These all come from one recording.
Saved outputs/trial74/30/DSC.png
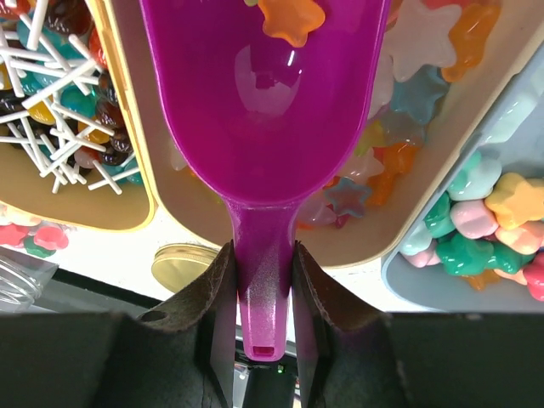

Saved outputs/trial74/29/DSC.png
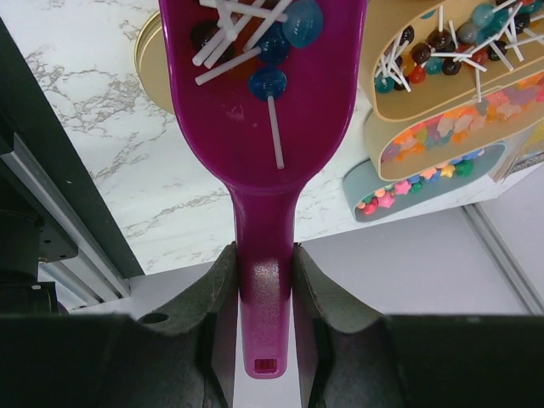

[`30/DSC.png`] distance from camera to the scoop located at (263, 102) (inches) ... 4.2
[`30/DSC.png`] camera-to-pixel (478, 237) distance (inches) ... 5.8
